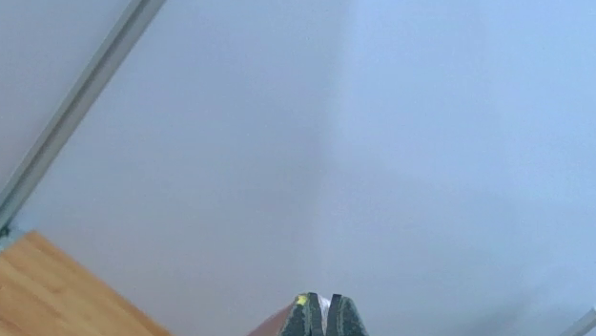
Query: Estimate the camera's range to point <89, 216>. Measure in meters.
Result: Maybe 0.975 m.
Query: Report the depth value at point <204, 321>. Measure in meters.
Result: Close to 0.999 m.
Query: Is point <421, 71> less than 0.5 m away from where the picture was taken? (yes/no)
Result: no
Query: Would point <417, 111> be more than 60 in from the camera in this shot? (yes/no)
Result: no
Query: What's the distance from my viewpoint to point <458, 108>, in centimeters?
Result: 86.1 cm or so.
